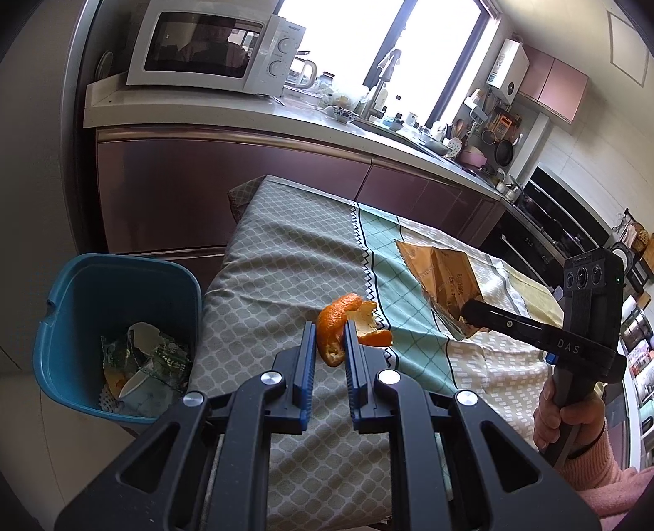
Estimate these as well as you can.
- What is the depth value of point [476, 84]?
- Approximately 1.31 metres.
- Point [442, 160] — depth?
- Approximately 1.16 metres.
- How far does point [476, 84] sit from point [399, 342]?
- Approximately 2.06 metres.
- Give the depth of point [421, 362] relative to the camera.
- Approximately 0.24 metres.
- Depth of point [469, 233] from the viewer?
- Approximately 1.61 metres.
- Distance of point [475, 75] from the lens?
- Approximately 1.25 metres.
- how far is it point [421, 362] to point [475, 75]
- Approximately 2.06 metres.
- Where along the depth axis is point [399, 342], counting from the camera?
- Approximately 0.25 metres.
